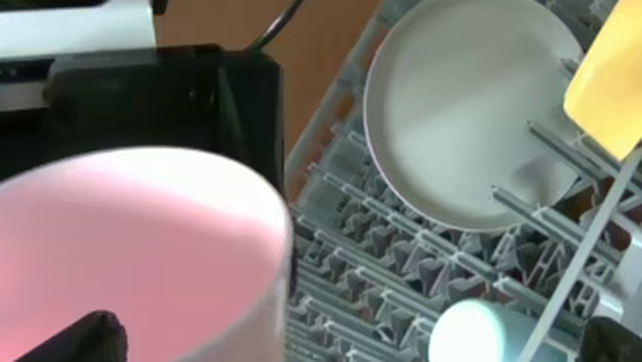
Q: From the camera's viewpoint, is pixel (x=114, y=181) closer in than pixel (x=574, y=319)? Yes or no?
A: Yes
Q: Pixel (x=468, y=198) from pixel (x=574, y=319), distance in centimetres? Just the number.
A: 15.0
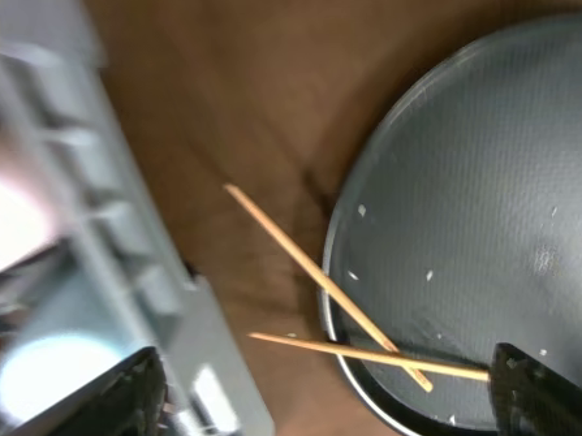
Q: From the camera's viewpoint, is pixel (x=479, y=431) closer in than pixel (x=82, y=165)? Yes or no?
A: No
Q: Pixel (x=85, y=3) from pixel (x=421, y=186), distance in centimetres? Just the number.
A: 24.5
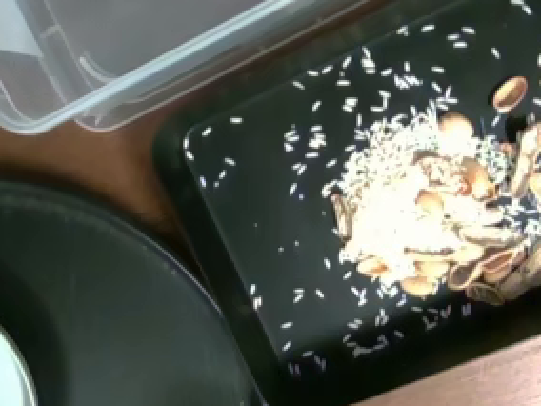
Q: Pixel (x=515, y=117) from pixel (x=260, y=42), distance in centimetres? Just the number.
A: 14.7
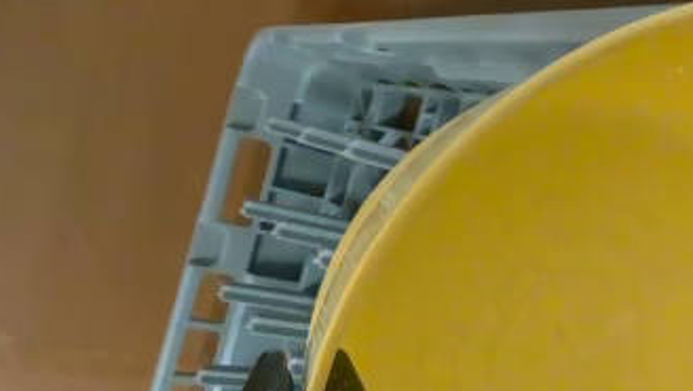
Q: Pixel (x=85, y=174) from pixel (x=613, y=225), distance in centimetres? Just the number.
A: 53.2
